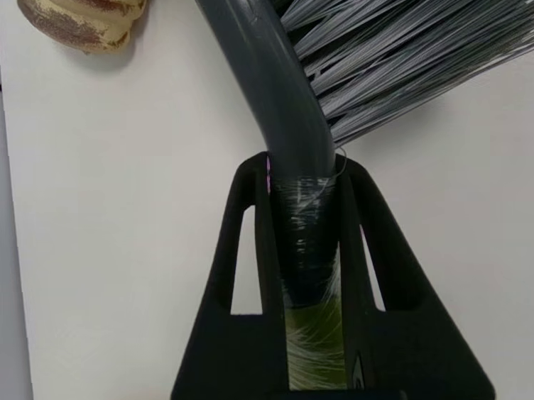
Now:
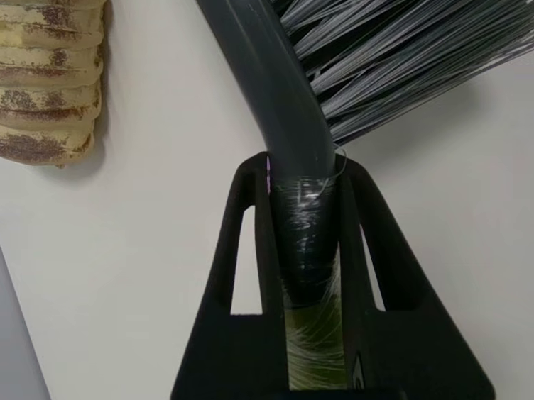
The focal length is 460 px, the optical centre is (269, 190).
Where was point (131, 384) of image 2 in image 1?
[100, 270]
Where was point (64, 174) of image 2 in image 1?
[88, 61]
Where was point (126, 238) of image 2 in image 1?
[131, 139]
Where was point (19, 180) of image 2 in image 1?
[39, 54]
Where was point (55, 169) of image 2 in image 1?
[81, 54]
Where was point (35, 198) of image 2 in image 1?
[50, 76]
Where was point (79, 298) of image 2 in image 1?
[70, 181]
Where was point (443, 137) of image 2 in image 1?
[447, 133]
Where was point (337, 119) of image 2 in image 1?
on the gripper
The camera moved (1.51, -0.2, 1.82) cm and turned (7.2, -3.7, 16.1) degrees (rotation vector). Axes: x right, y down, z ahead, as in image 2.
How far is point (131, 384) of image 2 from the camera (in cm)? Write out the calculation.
Match in image 1: (100, 270)
Lens distortion: small
With the camera's turn undone = (100, 270) rotated by (-7.2, 3.7, -16.1) degrees = (164, 369)
Disparity in x = 164 - 131 = 33 px
Pixels from centre = 164 - 269 = -105 px
Depth = (focal length * move right - pixels from centre * move ahead) / disparity = (460 * 1.51 - (-105) * 1.82) / 33 = (694.6 - (-191.1)) / 33 = 885.7 / 33 = 26.8 cm
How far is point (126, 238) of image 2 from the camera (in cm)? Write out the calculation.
Match in image 1: (131, 139)
Lens distortion: small
With the camera's turn undone = (131, 139) rotated by (-7.2, 3.7, -16.1) degrees = (162, 232)
Disparity in x = 162 - 126 = 36 px
Pixels from centre = 162 - 269 = -107 px
Depth = (focal length * move right - pixels from centre * move ahead) / disparity = (460 * 1.51 - (-107) * 1.82) / 36 = (694.6 - (-194.74)) / 36 = 889.34 / 36 = 24.7 cm
